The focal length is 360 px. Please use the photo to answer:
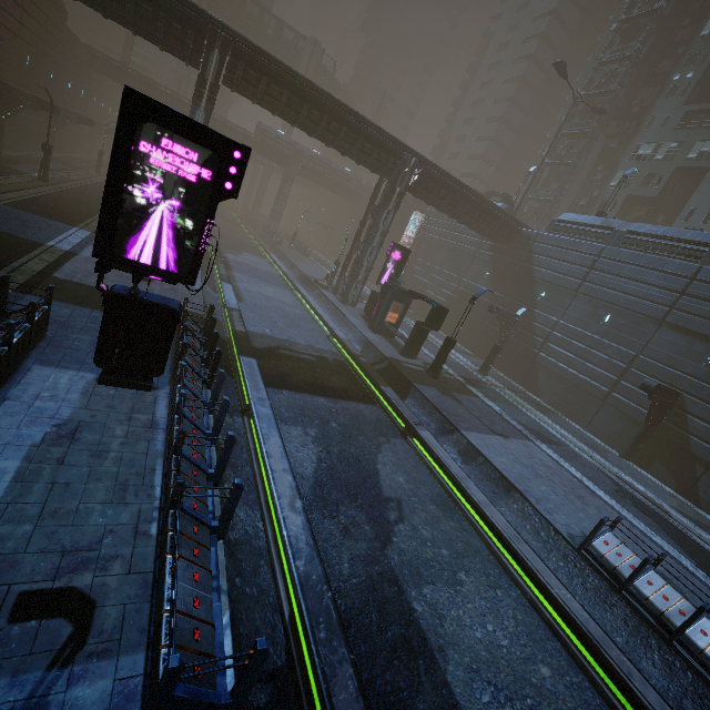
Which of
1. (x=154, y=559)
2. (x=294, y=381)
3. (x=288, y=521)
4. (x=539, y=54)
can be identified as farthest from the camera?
(x=539, y=54)

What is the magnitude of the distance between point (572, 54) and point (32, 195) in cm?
7603

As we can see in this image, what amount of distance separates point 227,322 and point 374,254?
14.8 meters

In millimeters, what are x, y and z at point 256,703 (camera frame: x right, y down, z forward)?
(-1334, 4741, 4824)

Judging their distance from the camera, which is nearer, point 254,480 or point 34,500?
point 34,500

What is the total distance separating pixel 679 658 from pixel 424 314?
3529 cm

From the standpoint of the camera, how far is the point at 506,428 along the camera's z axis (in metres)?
17.6

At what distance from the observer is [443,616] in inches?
305

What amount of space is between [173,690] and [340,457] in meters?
8.20

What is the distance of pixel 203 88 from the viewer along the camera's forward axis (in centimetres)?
1991

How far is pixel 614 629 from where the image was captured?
891 centimetres

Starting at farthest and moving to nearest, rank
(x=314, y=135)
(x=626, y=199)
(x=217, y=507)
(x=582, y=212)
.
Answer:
(x=582, y=212) → (x=626, y=199) → (x=314, y=135) → (x=217, y=507)

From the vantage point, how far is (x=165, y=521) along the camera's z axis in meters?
5.32

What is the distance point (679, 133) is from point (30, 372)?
176 feet

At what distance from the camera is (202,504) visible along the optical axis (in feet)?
19.6

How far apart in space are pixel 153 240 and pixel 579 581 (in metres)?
13.8

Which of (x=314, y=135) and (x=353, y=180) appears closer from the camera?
(x=314, y=135)

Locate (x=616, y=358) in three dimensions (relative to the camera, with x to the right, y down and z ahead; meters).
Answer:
(17.36, 0.26, 23.59)

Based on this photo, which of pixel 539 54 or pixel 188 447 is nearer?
pixel 188 447

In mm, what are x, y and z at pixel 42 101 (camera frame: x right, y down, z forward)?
(-23023, -18688, 26172)

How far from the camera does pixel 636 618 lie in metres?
8.89

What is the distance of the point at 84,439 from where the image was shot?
21.9ft

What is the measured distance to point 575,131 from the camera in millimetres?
42844
